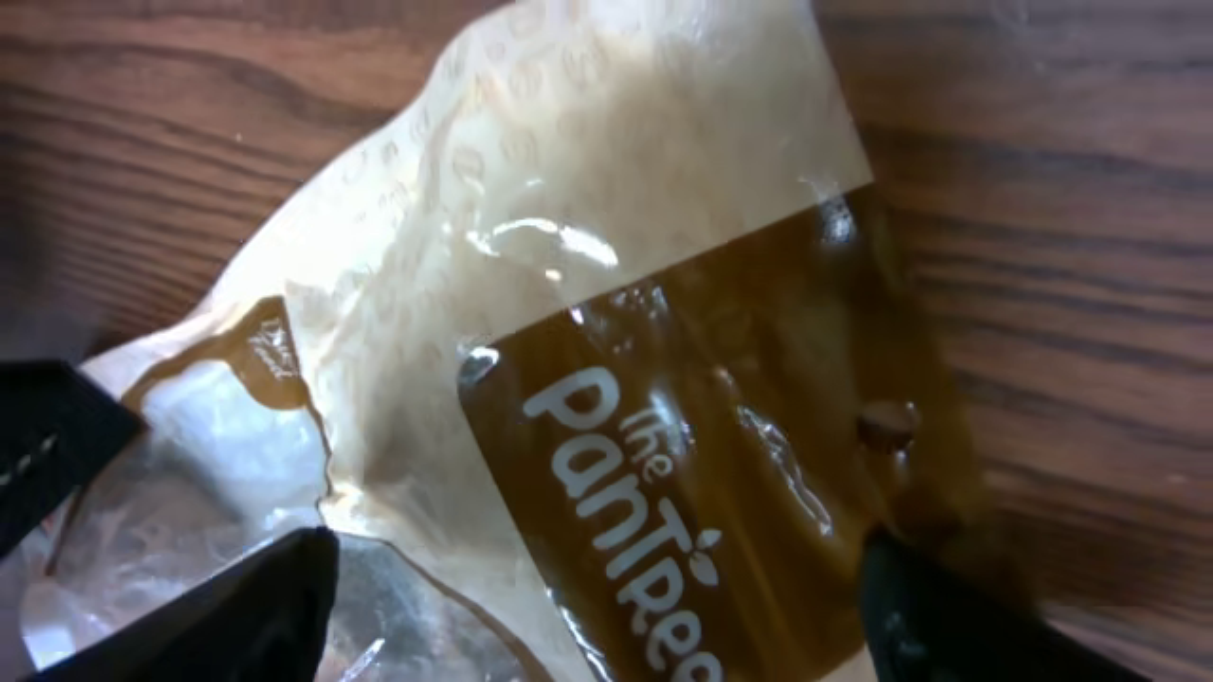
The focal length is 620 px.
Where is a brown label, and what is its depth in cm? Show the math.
Location: (664, 408)
Endpoints: (533, 558), (950, 387)
Span in pixels = √((950 − 533)² + (558 − 387)²) = 451 px
Actual span ≈ 6.7 cm
Distance from the camera = focal length × actual span / span in pixels = 620 × 6.7 / 451 = 9.2 cm
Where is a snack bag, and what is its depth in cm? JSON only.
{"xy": [558, 341], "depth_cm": 8.9}
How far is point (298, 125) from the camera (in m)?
0.114
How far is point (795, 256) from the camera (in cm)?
8.4
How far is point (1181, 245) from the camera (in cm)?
7.2
